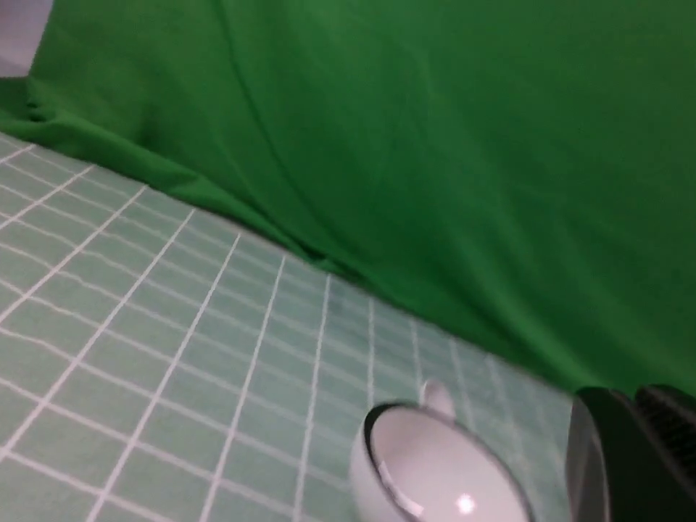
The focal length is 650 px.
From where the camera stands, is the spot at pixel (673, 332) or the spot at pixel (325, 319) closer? spot at pixel (325, 319)
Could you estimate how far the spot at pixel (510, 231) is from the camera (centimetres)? 65.9
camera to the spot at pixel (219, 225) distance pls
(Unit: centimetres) 62.5
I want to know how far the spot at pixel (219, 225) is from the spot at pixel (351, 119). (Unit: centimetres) 16.0
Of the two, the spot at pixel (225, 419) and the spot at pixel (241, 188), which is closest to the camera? spot at pixel (225, 419)
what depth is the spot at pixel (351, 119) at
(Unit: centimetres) 62.2
